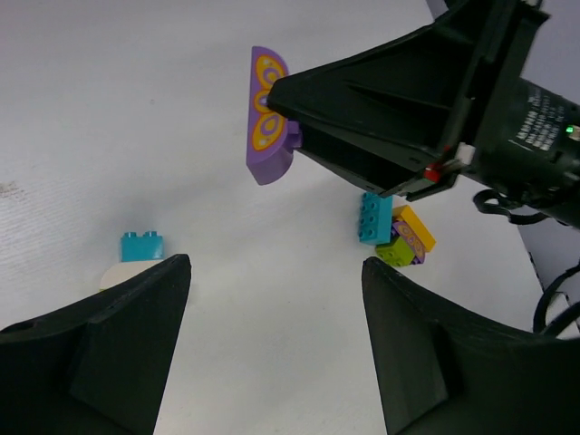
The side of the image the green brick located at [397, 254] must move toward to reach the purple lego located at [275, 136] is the left.
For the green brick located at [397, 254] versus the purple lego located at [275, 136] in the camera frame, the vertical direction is down.
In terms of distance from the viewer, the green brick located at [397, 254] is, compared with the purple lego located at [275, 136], farther.
